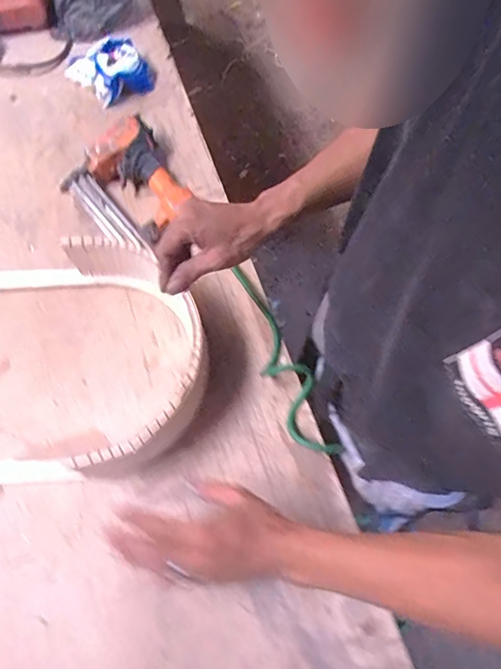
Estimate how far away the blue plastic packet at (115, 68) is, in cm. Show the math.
Edges: (69, 79), (129, 38)
True span ~ 13.2 cm
Span in pixels = sqrt((129 - 69)**2 + (79 - 38)**2) = 73 px
Focal length ~ 480 px
Depth = focal length * true span / span in pixels = 480 * 13.2 / 73 = 86.8 cm
